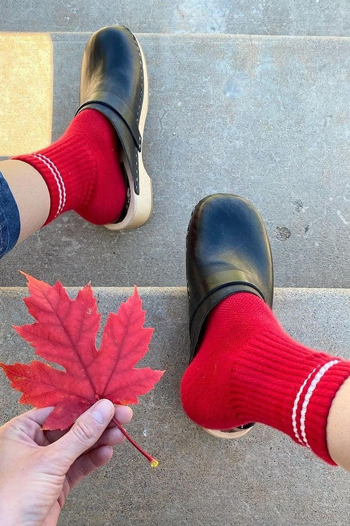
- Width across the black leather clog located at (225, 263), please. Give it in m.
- 0.094 m
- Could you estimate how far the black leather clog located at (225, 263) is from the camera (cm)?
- 64.5 cm
